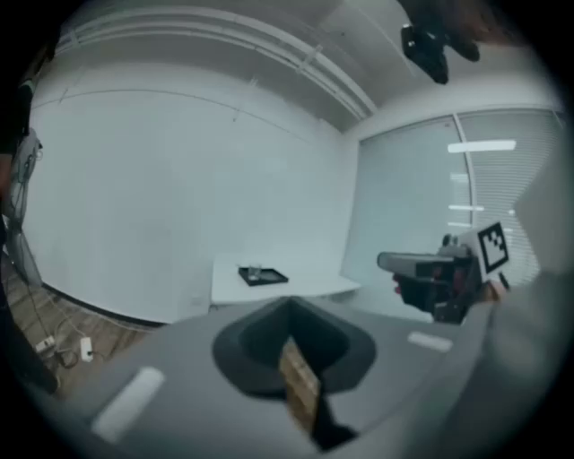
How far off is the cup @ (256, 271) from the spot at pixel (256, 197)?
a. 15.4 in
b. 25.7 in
b. 25.7 in
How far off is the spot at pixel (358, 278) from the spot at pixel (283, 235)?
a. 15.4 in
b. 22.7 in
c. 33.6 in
c. 33.6 in
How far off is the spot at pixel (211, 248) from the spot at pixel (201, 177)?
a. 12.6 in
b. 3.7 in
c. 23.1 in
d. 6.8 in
c. 23.1 in
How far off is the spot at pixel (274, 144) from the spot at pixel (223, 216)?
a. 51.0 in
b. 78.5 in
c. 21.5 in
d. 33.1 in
d. 33.1 in
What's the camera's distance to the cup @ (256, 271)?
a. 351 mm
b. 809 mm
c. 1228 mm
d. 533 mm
b. 809 mm
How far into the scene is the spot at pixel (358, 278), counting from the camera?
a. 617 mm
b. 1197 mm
b. 1197 mm
